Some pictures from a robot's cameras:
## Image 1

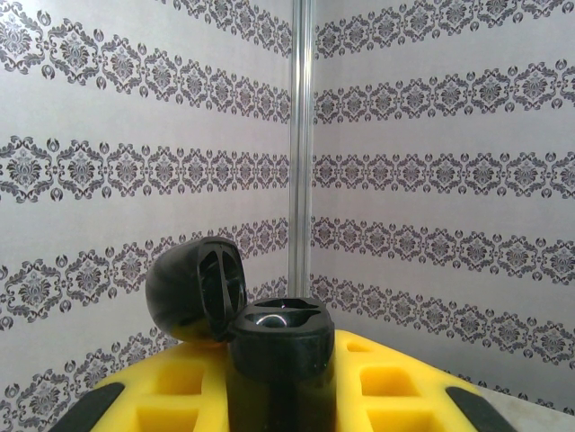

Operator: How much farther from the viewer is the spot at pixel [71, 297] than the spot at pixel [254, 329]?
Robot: That's about 14.2 inches.
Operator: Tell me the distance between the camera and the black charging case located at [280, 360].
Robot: Depth: 2.4 inches.
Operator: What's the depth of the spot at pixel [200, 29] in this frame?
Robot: I'd say 21.7 inches.
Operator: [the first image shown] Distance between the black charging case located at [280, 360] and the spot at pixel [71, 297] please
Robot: Somewhere around 17.7 inches.
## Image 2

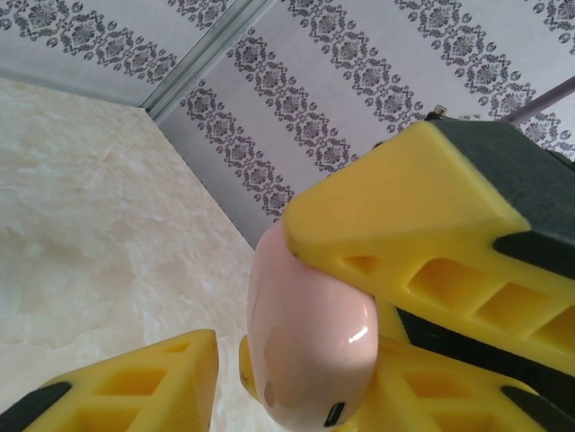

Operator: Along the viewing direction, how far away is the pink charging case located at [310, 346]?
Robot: Roughly 2.6 inches from the viewpoint.
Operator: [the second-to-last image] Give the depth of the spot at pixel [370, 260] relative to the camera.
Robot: Depth: 28.6 inches.
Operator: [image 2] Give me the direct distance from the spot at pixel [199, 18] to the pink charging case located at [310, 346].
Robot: roughly 25.7 inches
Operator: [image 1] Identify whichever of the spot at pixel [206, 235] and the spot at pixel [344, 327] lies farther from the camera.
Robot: The spot at pixel [344, 327] is more distant.
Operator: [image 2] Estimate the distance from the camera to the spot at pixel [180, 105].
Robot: Close to 27.5 inches.
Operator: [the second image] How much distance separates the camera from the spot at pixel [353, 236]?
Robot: The camera is 2.4 inches from the spot at pixel [353, 236].
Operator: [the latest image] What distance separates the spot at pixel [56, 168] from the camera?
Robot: The depth is 14.5 inches.
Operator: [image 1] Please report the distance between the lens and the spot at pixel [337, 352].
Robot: Approximately 2.9 inches.
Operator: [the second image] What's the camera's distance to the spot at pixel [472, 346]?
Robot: The depth is 4.7 inches.
